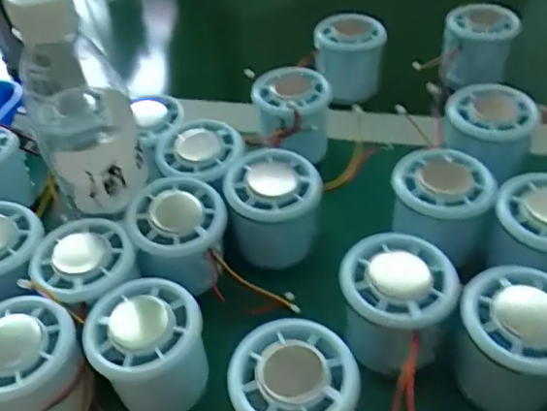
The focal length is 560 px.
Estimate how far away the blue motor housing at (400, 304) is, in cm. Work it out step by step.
Opposite edges: (392, 232), (392, 375)
Real size ≈ 7.6 cm
Size in the image = 375 − 232 = 143 px
Distance = focal length × real size / size in the image = 560 × 7.6 / 143 = 29.8 cm
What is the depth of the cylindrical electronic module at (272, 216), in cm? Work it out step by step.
Opposite edges: (272, 147), (272, 269)
Real size ≈ 7.6 cm
Size in the image = 269 − 147 = 122 px
Distance = focal length × real size / size in the image = 560 × 7.6 / 122 = 34.9 cm
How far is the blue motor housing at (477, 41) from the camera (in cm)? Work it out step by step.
Opposite edges: (481, 3), (481, 83)
Real size ≈ 6.8 cm
Size in the image = 83 − 3 = 80 px
Distance = focal length × real size / size in the image = 560 × 6.8 / 80 = 47.6 cm
